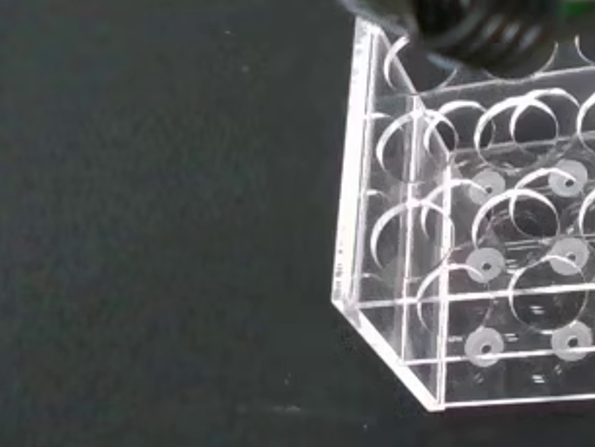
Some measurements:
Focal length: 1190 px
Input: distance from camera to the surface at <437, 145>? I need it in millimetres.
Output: roughly 358 millimetres
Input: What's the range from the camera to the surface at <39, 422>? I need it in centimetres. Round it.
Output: roughly 38 centimetres
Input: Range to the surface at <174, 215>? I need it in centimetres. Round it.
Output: roughly 39 centimetres
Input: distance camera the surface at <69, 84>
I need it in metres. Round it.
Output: roughly 0.44 metres
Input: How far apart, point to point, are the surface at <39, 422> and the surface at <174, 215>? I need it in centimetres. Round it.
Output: roughly 8 centimetres
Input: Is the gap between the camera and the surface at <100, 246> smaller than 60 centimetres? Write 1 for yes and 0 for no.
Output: 1
